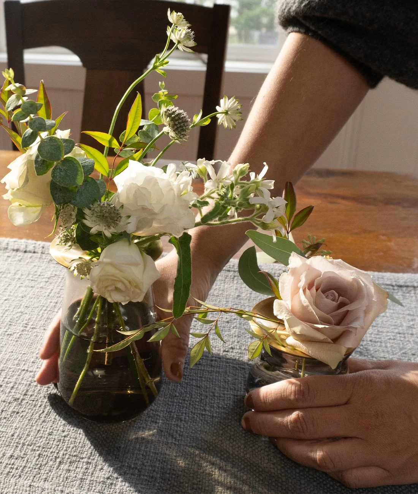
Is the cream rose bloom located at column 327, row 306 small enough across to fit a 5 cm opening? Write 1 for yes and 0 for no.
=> 0
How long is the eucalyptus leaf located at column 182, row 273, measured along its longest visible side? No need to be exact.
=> Approx. 6 cm.
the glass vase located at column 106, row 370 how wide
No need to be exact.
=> Approx. 8 cm.
